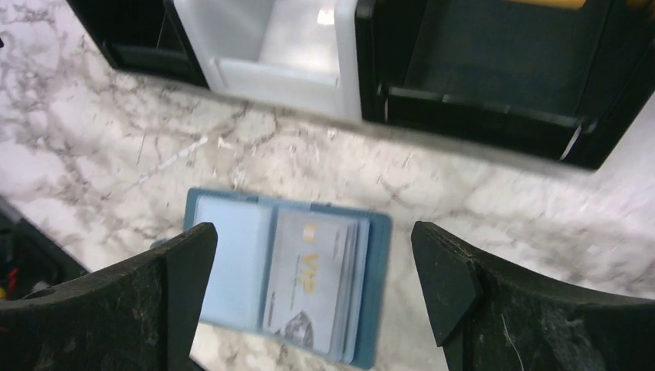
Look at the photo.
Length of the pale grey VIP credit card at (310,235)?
Approximately 8.9 centimetres
